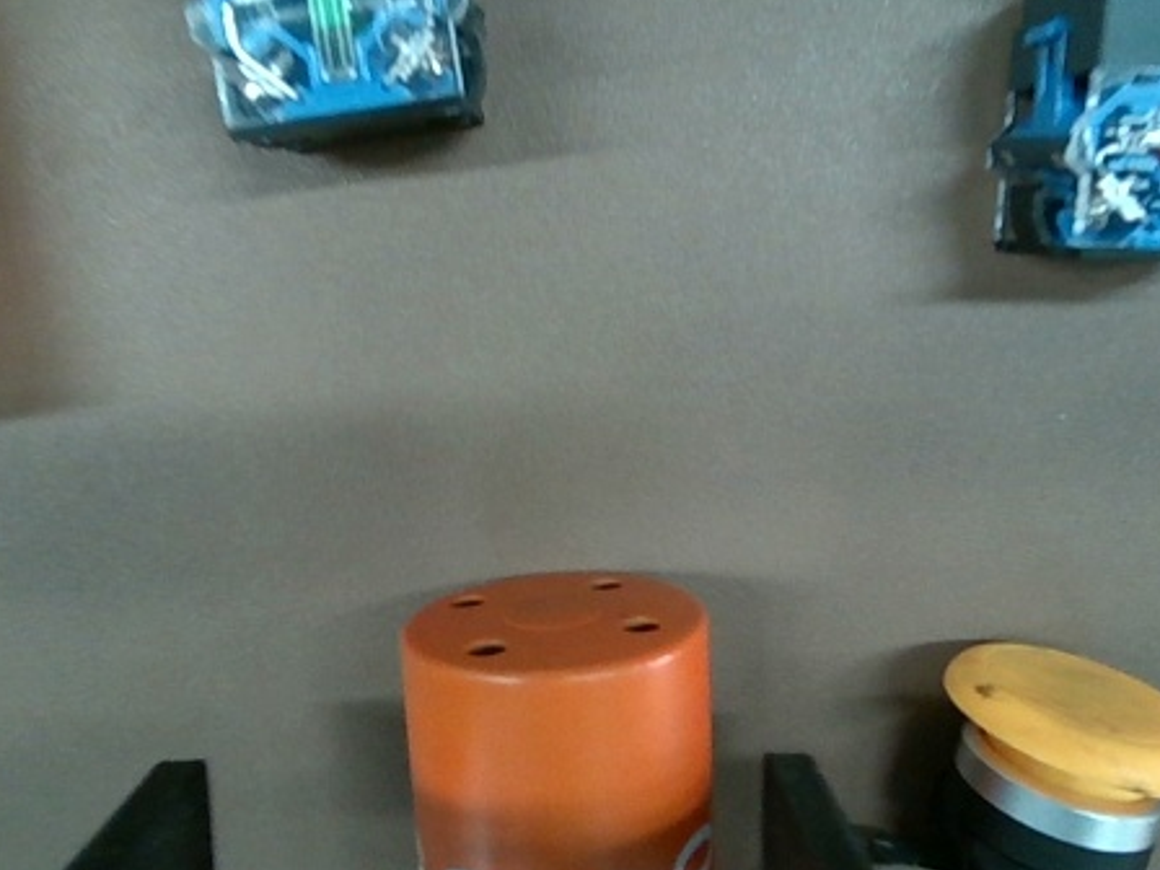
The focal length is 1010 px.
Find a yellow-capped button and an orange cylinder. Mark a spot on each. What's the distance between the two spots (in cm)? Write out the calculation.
Yellow-capped button: pixel (1078, 775), depth ≈ 14.0 cm
Orange cylinder: pixel (560, 796), depth ≈ 12.9 cm
Difference in the image plane ≈ 7.3 cm
Depth difference = 14.0 - 12.9 = 1.1 cm
Total distance = √(difference in the image plane² + depth difference²) = √(7.3² + 1.1²) = 7.4 cm
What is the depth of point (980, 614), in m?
0.17
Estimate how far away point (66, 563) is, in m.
0.17
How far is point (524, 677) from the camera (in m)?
0.13
